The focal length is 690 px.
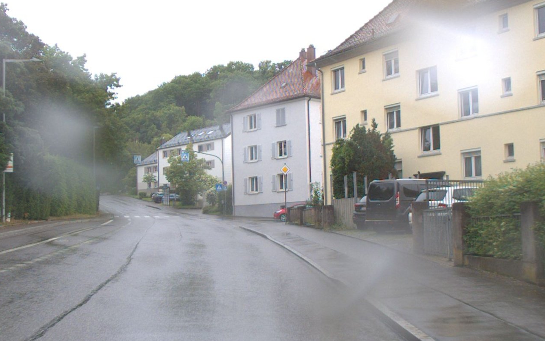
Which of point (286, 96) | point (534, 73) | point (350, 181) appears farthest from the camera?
point (286, 96)

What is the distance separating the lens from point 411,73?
1425 inches

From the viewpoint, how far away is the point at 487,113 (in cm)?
3243

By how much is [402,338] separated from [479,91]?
28.5 meters

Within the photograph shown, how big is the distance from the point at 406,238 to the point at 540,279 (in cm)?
1047

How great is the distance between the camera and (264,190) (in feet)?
205

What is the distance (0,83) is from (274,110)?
92.4 ft

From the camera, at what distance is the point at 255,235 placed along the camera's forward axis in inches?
1137

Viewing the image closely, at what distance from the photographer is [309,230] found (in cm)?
2867

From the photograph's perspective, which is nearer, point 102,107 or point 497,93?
point 497,93

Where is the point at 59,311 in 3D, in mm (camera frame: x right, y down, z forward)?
(-2832, 1794, 9067)

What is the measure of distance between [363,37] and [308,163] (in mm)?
19870

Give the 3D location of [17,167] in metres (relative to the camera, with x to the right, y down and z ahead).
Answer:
(-13.43, -0.13, 35.91)

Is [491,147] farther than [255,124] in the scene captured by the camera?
No

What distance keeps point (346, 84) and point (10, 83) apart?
61.7 ft

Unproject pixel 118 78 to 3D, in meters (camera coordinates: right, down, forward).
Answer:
(-15.95, -9.14, 71.22)

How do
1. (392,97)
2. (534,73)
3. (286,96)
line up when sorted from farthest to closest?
(286,96), (392,97), (534,73)

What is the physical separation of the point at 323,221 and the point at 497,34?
11.3 metres

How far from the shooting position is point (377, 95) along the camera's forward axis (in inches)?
1500

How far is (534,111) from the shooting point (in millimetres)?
30585

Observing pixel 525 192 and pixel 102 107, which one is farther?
pixel 102 107

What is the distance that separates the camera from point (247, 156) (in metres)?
64.2

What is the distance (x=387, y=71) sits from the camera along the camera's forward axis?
3788 centimetres
